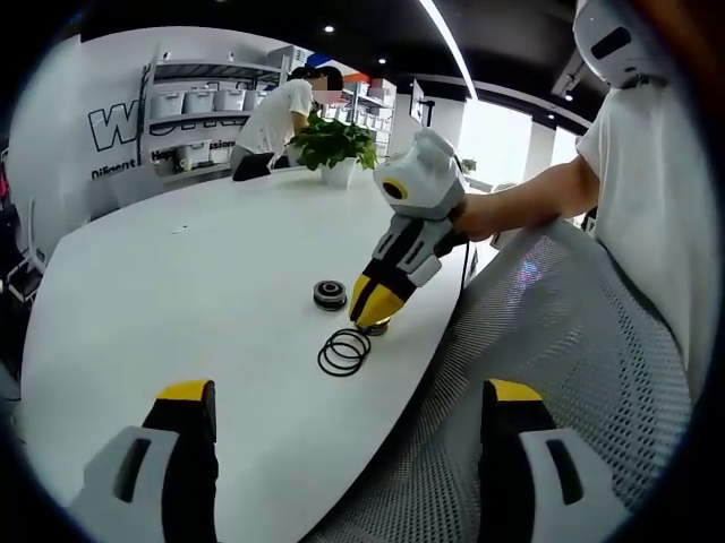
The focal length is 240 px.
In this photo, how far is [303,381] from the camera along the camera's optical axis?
0.206 metres

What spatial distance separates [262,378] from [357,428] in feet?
0.326

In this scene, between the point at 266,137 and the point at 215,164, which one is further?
the point at 215,164

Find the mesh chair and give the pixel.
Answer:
[532,341]

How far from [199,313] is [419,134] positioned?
320 millimetres

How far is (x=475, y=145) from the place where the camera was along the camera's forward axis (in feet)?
14.572

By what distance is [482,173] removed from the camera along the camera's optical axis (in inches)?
182.26

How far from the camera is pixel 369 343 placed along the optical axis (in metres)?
0.258

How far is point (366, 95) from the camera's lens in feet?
10.911

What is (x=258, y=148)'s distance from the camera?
3.823 feet

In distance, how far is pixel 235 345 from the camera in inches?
8.93

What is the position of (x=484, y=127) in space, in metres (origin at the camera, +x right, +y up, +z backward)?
(2.909, 3.427, -4.159)

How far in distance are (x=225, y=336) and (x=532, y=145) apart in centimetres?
617.3

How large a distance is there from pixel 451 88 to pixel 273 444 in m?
6.464

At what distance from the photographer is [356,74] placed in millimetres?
3498

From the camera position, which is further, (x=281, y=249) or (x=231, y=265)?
(x=281, y=249)

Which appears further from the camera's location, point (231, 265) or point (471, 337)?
point (231, 265)

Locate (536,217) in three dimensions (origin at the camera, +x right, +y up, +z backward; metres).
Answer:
(0.242, 0.079, -0.251)
